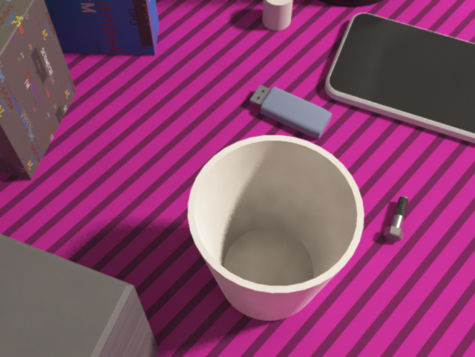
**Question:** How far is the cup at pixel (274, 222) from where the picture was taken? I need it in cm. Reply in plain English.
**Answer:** That's 36.1 centimeters.

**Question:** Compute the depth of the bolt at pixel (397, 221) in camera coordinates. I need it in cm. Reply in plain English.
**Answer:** 36.4 centimeters.

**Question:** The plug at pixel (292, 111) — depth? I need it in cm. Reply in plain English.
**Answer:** Roughly 40.0 centimeters.

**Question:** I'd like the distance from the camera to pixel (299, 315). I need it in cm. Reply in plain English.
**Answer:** Depth: 34.5 centimeters.

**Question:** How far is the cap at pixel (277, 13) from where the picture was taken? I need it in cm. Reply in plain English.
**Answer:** That's 43.1 centimeters.

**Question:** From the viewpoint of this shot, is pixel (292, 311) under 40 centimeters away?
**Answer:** yes

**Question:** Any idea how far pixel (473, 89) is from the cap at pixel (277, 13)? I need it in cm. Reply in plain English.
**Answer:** About 13.8 centimeters apart.

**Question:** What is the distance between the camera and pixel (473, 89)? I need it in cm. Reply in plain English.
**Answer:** 41.0 centimeters or so.

